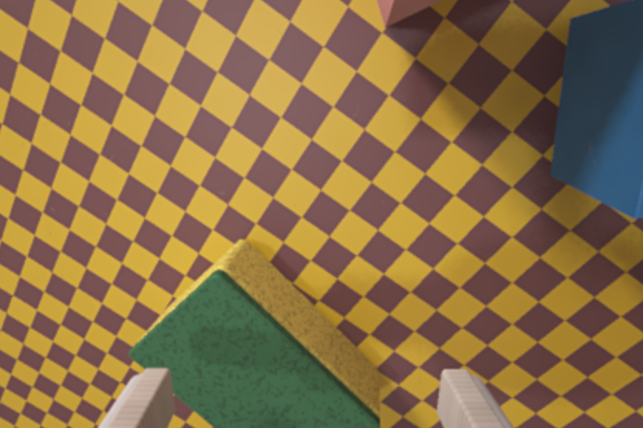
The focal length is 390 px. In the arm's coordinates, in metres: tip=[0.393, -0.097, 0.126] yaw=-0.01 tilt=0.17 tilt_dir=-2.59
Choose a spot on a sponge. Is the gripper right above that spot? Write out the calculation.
Sponge: pixel (263, 366)
Going straight down, the gripper lands at: (323, 300)
Offset right in the image ≈ -0.020 m
Offset up in the image ≈ -0.009 m
Image right, in the arm's axes = (cos(yaw), sin(yaw)) = (cos(-0.01), sin(-0.01)) = (1.000, -0.010)
Image up, in the arm's axes = (-sin(yaw), cos(yaw)) = (0.010, 1.000)
Move = offset right · image right + offset up · image up = -0.020 · (1.000, -0.010) + (-0.009) · (0.010, 1.000) = (-0.020, -0.009) m
New position = tip + move = (0.393, -0.097) + (-0.020, -0.009) = (0.373, -0.106) m
Length of the move = √((-0.020)² + (-0.009)²) = 0.022 m
Lined up (within 0.02 m)? 0.022 ≥ 0.02, so no
